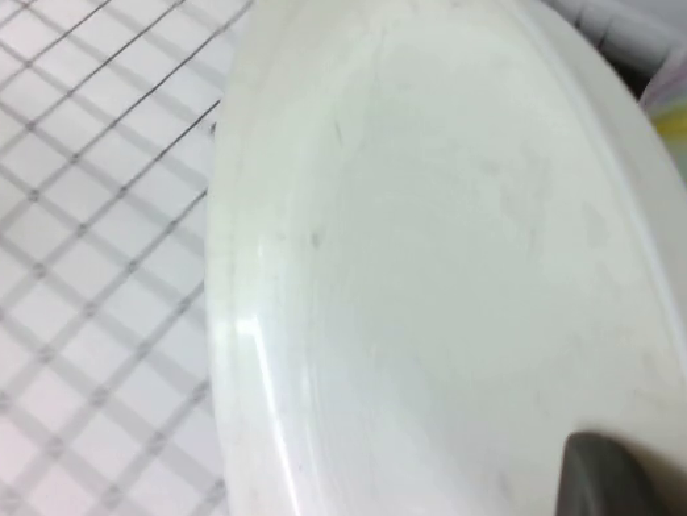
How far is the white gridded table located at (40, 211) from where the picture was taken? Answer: Approximately 0.586 m.
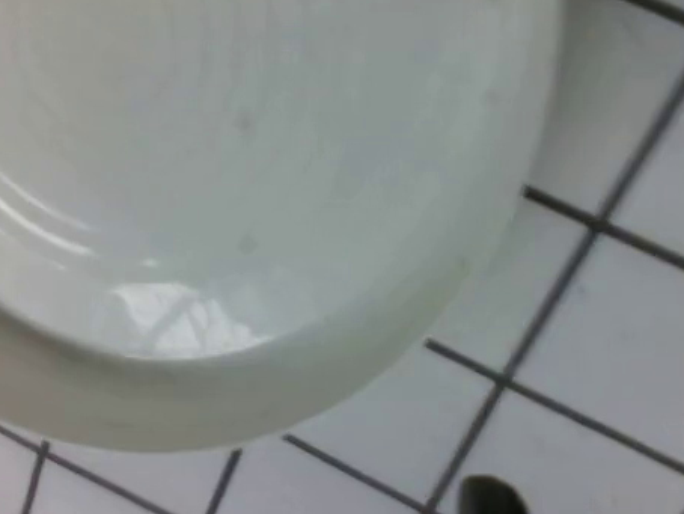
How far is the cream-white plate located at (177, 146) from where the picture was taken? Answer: Approximately 0.236 m.
